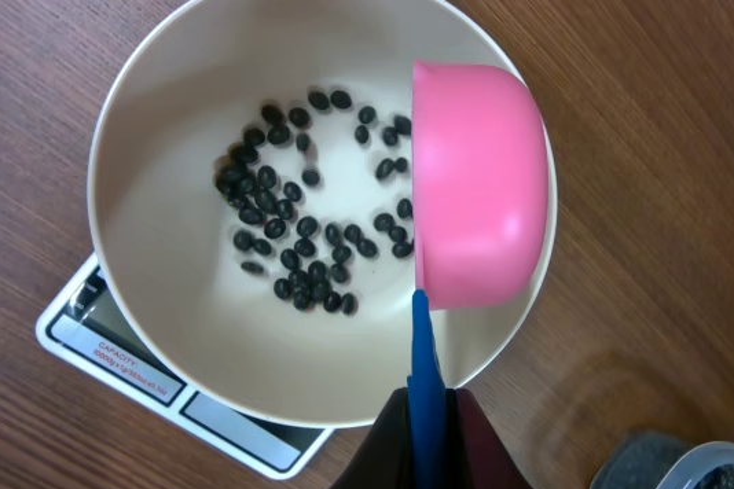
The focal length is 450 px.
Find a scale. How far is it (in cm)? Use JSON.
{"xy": [85, 334], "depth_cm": 21.5}
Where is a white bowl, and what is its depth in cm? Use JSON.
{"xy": [305, 370], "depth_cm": 19.3}
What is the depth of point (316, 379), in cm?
18.9
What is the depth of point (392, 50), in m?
0.186
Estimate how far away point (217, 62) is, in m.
0.165
